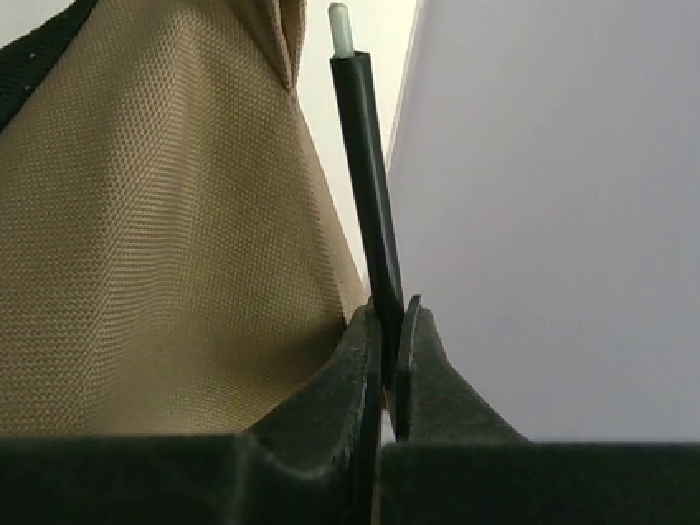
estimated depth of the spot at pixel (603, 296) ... 0.62 metres
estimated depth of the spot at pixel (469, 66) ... 0.65 metres
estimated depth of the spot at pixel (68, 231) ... 0.12 metres
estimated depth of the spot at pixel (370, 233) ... 0.12 metres
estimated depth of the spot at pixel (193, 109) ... 0.12 metres
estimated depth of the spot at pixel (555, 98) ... 0.60 metres
